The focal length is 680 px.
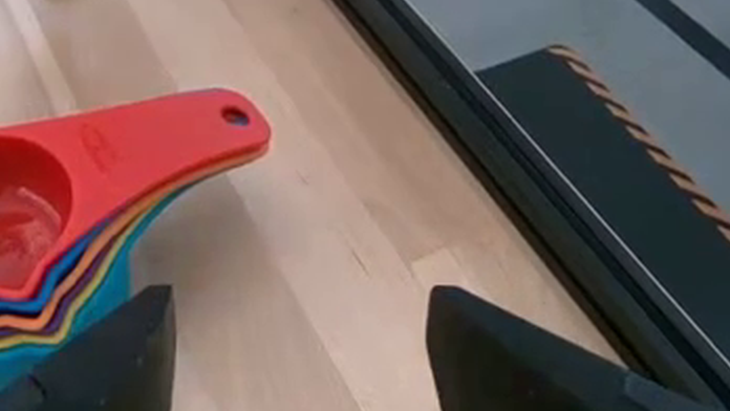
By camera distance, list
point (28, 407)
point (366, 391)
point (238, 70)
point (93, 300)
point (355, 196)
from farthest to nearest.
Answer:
point (238, 70) > point (355, 196) > point (366, 391) > point (93, 300) > point (28, 407)

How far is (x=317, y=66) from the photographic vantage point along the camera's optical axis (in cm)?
33.7

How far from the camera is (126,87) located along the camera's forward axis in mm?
313

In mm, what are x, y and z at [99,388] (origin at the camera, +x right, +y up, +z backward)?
(-28, -19, -66)

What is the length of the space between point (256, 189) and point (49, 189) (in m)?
0.100

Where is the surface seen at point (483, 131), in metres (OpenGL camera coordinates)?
(0.049, 0.032, -0.306)

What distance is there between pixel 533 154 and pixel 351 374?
122 millimetres

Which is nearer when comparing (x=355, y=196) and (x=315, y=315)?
(x=315, y=315)

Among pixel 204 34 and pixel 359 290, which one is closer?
pixel 359 290

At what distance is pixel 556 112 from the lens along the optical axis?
59.89 inches

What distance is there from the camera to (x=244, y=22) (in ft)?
1.137

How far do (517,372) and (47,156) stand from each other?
6.86 inches

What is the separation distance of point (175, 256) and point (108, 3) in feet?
0.523

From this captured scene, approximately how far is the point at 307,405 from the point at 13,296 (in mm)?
112

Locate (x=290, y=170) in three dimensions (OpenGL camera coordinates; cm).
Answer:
(-3.4, 1.5, -30.0)

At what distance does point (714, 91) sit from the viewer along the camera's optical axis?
1630mm

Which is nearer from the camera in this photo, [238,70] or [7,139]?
[7,139]

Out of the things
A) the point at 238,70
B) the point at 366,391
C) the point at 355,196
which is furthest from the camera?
the point at 238,70

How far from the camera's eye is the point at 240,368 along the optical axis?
0.248 meters

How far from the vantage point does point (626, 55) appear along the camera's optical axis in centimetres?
165.8

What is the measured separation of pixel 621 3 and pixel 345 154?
1642 millimetres

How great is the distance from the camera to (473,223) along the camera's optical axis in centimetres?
29.9

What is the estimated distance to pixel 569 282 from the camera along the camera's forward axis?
0.940 ft
